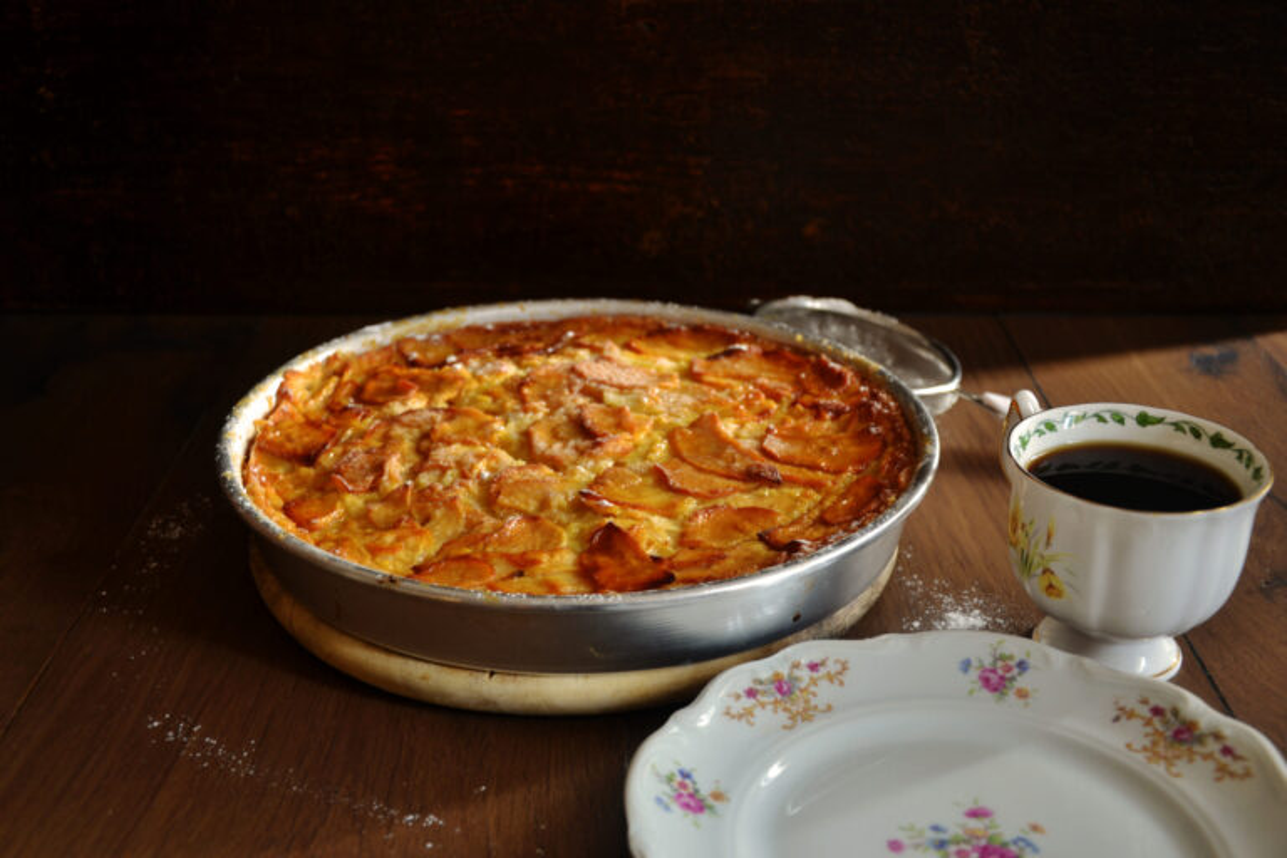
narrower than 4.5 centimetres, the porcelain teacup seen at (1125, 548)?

No.

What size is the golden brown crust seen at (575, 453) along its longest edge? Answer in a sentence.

In real life, the golden brown crust seen at (575, 453) is about 25.3 centimetres long.

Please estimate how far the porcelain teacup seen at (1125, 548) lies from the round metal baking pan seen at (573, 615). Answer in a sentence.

The distance separating the porcelain teacup seen at (1125, 548) and the round metal baking pan seen at (573, 615) is roughly 17.4 centimetres.

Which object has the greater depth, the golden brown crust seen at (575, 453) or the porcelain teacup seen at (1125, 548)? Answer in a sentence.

Of the golden brown crust seen at (575, 453) and the porcelain teacup seen at (1125, 548), the one with the larger depth is the golden brown crust.

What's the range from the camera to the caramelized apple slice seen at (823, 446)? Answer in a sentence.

Looking through the camera, the caramelized apple slice seen at (823, 446) is about 72.2 centimetres away.

